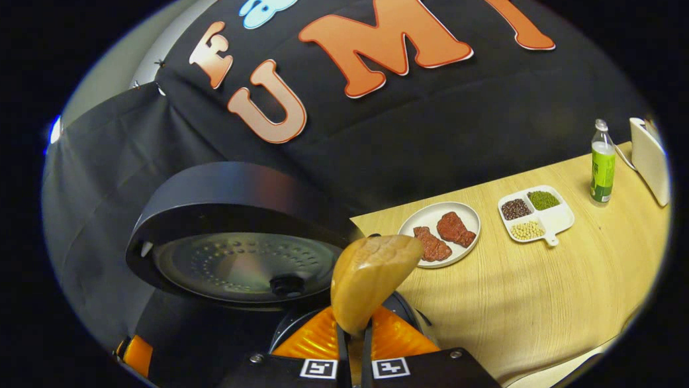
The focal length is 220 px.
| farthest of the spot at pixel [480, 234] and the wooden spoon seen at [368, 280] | spot at pixel [480, 234] |
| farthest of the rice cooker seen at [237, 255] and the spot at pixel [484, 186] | spot at pixel [484, 186] |
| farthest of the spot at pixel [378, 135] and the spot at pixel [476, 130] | spot at pixel [378, 135] |
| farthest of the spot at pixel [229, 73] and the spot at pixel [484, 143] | spot at pixel [229, 73] |
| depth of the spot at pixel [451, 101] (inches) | 17 |
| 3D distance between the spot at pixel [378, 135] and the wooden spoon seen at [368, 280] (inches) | 22 |
